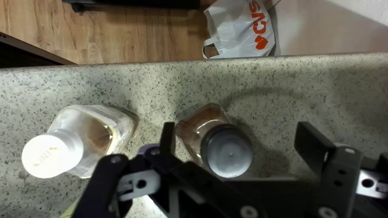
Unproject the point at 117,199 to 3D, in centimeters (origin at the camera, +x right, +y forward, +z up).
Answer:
(-3.1, 8.8, -3.6)

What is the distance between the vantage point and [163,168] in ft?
0.331

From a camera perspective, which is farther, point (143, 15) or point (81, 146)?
point (143, 15)

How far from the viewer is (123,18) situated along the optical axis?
1.165m

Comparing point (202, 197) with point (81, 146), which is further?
point (81, 146)

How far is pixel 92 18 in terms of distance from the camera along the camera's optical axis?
1146 millimetres

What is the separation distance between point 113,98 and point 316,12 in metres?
0.783

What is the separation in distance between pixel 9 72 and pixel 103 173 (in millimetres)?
354

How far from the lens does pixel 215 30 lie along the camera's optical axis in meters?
1.106

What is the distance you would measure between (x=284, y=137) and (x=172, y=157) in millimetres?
338

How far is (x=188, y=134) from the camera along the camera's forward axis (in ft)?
0.775

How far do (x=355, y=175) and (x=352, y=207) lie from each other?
0.081ft

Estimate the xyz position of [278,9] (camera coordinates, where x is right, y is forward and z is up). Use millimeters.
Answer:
(387, 1034, 464)

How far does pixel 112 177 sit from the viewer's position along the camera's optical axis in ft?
0.314

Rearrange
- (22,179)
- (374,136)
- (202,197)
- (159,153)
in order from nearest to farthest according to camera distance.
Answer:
(202,197)
(159,153)
(22,179)
(374,136)

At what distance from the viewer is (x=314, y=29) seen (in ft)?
2.669

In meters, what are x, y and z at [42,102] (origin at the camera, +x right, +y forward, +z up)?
(-0.239, 0.347, 0.011)

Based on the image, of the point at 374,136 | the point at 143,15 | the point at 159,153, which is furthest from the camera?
the point at 143,15

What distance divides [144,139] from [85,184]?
0.117m

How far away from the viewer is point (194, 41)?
1219 mm

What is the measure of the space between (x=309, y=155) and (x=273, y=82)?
274mm

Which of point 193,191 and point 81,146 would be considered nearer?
point 193,191

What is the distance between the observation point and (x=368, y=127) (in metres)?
0.424
